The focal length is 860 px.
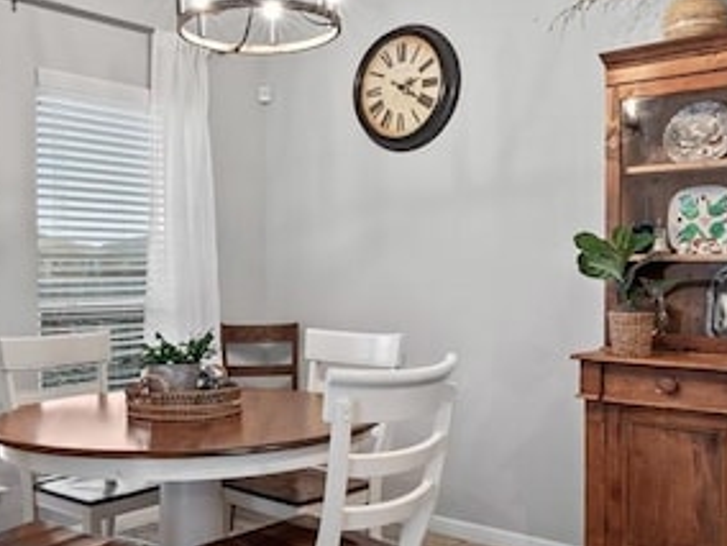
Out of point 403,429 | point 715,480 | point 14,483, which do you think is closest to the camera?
point 715,480

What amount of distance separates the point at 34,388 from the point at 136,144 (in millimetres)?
1294

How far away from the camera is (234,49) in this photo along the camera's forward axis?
285 cm

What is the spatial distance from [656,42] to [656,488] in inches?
64.7

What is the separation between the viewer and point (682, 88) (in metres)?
3.18

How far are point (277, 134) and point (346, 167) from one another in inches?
21.5

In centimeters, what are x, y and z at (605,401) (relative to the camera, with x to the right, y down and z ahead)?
(87, 47, 318)

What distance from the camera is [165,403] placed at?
256 cm

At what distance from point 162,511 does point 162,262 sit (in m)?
1.79

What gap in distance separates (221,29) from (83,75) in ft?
3.39

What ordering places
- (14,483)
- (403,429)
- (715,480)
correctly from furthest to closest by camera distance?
(403,429), (14,483), (715,480)

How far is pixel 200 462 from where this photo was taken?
2133 millimetres

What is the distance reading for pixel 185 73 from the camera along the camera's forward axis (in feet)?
14.2

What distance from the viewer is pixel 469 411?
406 centimetres

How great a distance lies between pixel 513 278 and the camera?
3.92 metres

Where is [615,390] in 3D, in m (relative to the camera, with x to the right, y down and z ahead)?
(0.90, 0.43, 3.15)

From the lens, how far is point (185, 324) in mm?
4256

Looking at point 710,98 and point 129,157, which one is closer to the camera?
point 710,98

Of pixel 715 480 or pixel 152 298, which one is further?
pixel 152 298

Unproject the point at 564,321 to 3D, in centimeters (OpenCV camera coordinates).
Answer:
(86, 21, 375)

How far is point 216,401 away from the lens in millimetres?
2617

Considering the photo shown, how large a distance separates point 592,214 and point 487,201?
0.52 m
